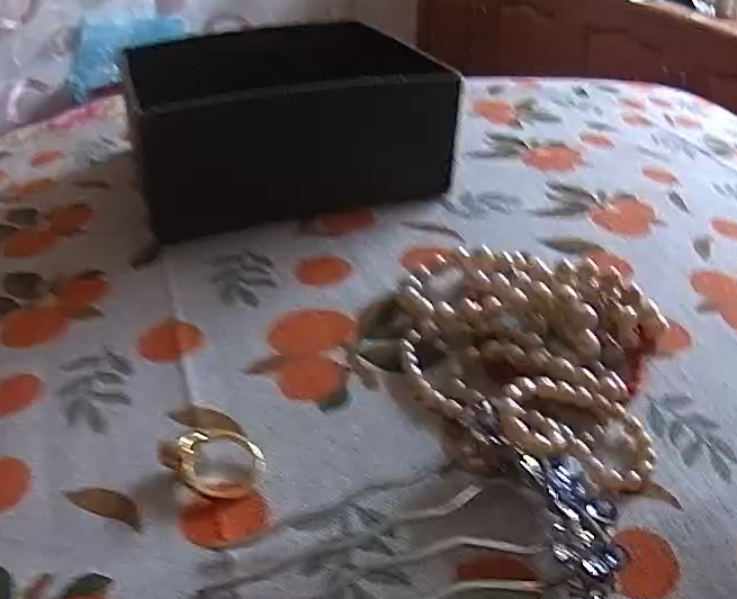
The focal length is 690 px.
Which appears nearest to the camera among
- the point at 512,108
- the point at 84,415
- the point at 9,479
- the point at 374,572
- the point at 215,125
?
the point at 374,572

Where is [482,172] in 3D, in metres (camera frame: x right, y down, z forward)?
(0.053, -0.063, 0.329)

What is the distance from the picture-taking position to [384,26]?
89.04 inches

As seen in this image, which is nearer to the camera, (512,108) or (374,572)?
(374,572)

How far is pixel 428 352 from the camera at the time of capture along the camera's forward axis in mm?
208

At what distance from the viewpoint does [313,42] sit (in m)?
0.357

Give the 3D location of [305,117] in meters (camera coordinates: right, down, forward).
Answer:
(-0.023, -0.070, 0.255)

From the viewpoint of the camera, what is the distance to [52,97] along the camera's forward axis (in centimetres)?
190.0

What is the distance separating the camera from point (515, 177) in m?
0.326

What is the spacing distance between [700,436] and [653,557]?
52mm

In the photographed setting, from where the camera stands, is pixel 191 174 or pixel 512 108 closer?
pixel 191 174

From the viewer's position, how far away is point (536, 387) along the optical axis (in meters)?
0.178

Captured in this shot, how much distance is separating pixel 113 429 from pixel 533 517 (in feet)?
0.379

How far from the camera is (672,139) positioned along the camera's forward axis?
0.404 metres

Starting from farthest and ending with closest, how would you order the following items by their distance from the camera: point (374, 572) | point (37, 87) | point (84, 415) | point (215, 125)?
1. point (37, 87)
2. point (215, 125)
3. point (84, 415)
4. point (374, 572)

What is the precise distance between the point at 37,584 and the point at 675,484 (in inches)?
6.51

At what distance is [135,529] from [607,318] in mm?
150

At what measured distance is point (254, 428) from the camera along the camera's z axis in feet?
0.598

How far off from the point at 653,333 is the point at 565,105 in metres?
0.265

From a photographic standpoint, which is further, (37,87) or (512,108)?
(37,87)

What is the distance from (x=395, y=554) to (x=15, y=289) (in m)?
0.182

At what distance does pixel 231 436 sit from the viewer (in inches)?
7.07

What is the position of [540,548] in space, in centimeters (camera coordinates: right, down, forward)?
(4.1, 5.7, 15.1)
